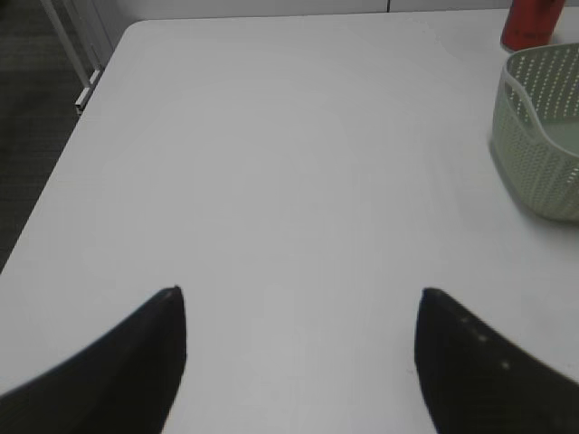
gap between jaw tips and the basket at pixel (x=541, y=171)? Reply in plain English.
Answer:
Roughly 33.0 centimeters.
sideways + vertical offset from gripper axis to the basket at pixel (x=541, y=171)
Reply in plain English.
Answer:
It's 20.5 centimeters right and 3.7 centimeters down in the gripper's frame.
